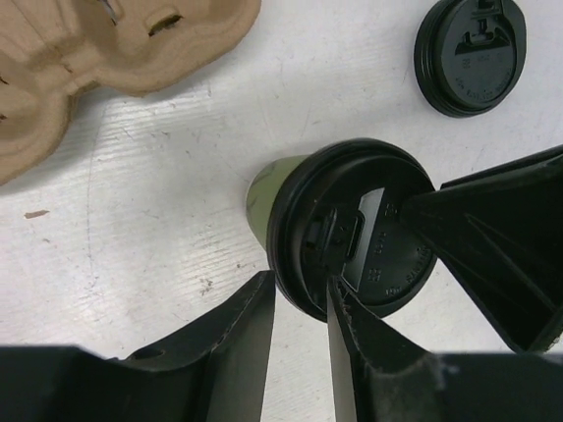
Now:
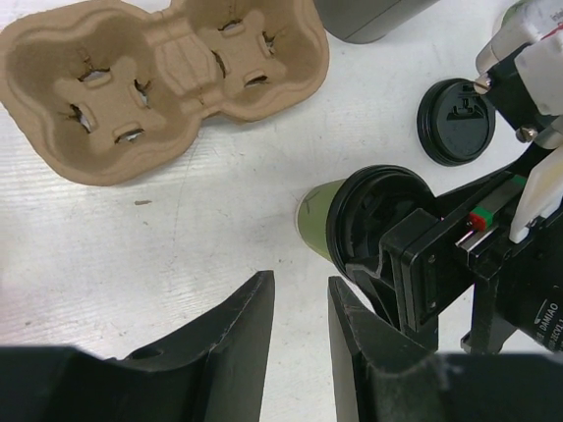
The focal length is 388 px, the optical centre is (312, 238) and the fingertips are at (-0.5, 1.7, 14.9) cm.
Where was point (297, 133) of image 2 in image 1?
[242, 95]
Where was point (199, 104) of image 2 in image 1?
[66, 73]
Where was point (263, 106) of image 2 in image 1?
[164, 66]
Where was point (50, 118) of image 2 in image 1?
out of view
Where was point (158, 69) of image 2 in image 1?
out of view
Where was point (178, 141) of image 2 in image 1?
[36, 136]
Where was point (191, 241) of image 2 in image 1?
[114, 256]
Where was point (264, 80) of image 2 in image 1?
[174, 23]
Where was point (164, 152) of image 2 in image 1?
[15, 156]
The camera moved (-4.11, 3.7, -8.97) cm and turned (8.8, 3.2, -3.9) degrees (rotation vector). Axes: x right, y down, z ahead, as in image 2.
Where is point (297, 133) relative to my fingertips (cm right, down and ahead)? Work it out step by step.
Match in image 1: (242, 95)
Lens distortion: small
Corrected for the turn = (242, 95) rotated by (-8.8, -3.2, 3.9) degrees = (231, 153)
Parallax in x = 231 - 297 = -66 px
Pixels from centre = 231 - 312 = -81 px
Depth = (focal length · move right - pixels from centre · move ahead) / parallax = (388 · (-4.11) - (-81) · (-8.97)) / (-66) = (-1594.68 - 726.57) / (-66) = -2321.25 / (-66) = 35.2 cm
Right of the camera = (x - centre x) · depth / focal length = (297 - 312) · 35.2 / 388 = -1.4 cm
Down from the camera = (y - centre y) · depth / focal length = (133 - 238) · 35.2 / 388 = -9.5 cm
Offset = (right, down, depth) - fingertips = (-1.4, -9.5, 35.2) - (-0.5, 1.7, 14.9) = (-0.9, -11.2, 20.3) cm
If I closed now, would that point be between the fingertips? no
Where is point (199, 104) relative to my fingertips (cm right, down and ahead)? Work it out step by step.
Match in image 1: (66, 73)
Lens distortion: small
Corrected for the turn = (66, 73) rotated by (-8.8, -3.2, 3.9) degrees = (59, 119)
Parallax in x = 59 - 199 = -140 px
Pixels from centre = 59 - 312 = -253 px
Depth = (focal length · move right - pixels from centre · move ahead) / parallax = (388 · (-4.11) - (-253) · (-8.97)) / (-140) = (-1594.68 - 2269.41) / (-140) = -3864.09 / (-140) = 27.6 cm
Right of the camera = (x - centre x) · depth / focal length = (199 - 312) · 27.6 / 388 = -8.0 cm
Down from the camera = (y - centre y) · depth / focal length = (104 - 238) · 27.6 / 388 = -9.5 cm
Offset = (right, down, depth) - fingertips = (-8.0, -9.5, 27.6) - (-0.5, 1.7, 14.9) = (-7.5, -11.2, 12.7) cm
If I closed now, would that point be between the fingertips? no
